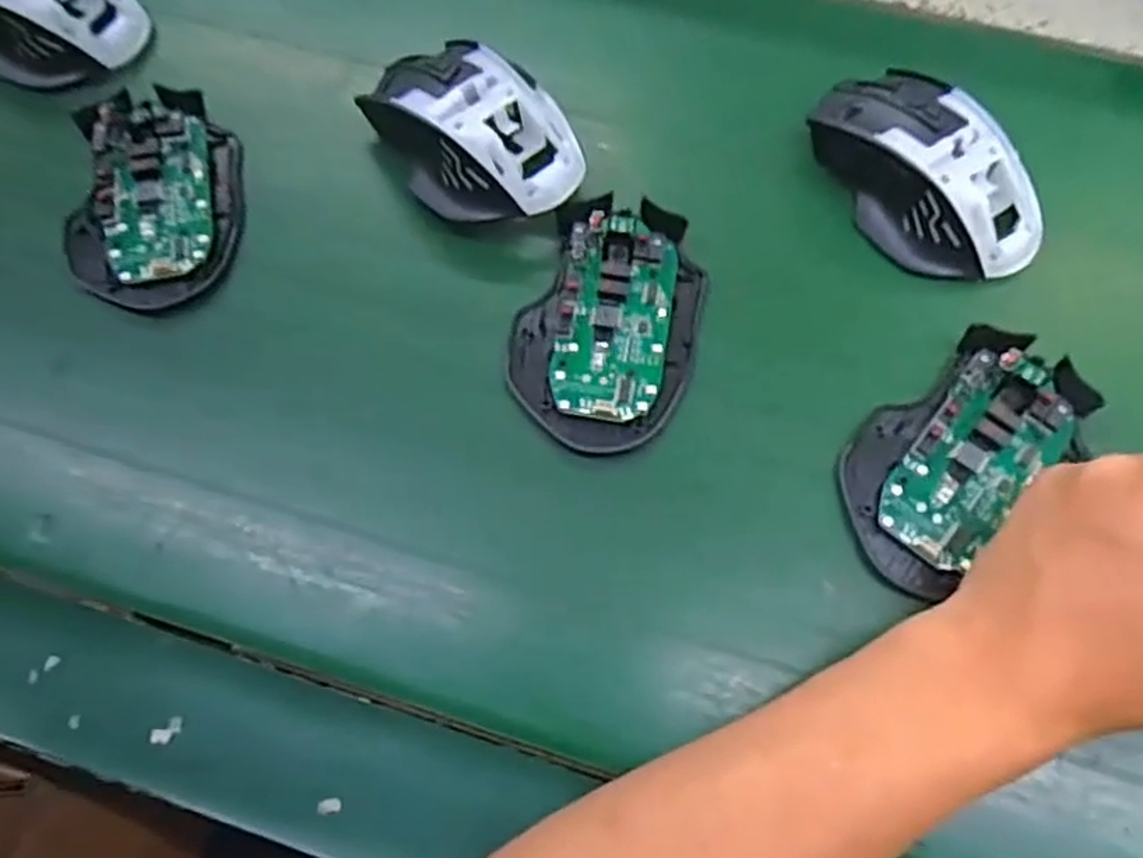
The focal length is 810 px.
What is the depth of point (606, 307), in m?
0.333
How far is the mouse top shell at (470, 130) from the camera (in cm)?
36.6
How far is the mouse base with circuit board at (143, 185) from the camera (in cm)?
36.5
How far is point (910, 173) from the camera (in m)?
0.345
